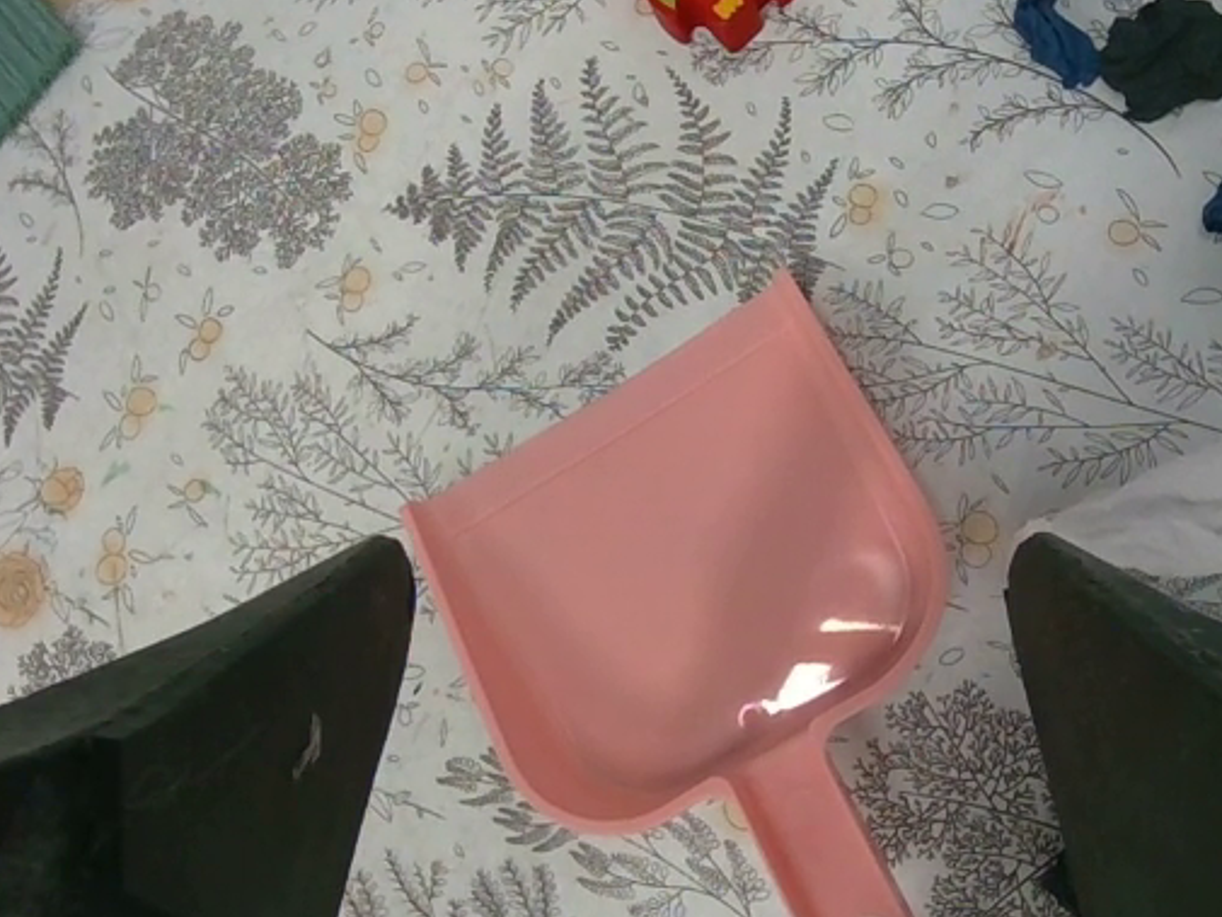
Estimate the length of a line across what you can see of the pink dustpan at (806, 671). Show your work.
Real size ≈ 12.2 cm
Edges: (563, 819), (946, 587)
Size in the image = √((946 - 563)² + (819 - 587)²) = 448 px
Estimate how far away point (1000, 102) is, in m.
0.325
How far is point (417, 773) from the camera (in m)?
0.329
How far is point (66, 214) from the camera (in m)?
0.405
